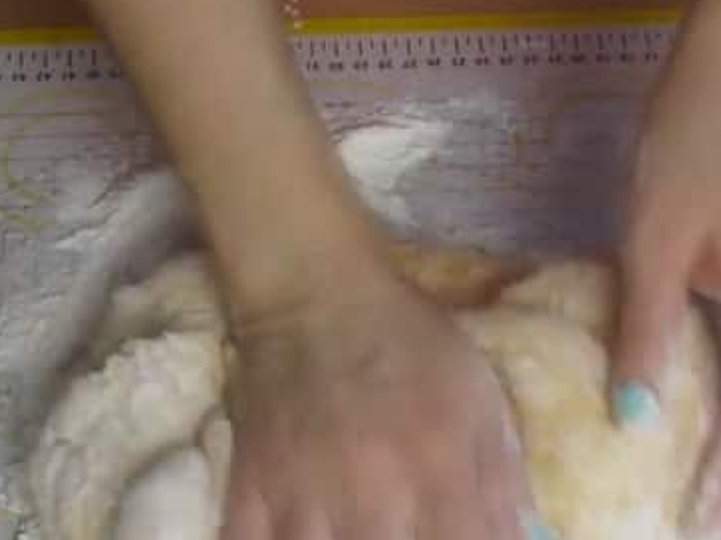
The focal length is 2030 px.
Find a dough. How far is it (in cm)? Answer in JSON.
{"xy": [179, 451], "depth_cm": 70.0}
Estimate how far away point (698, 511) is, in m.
0.722
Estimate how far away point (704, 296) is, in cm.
72.5
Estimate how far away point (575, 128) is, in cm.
86.4
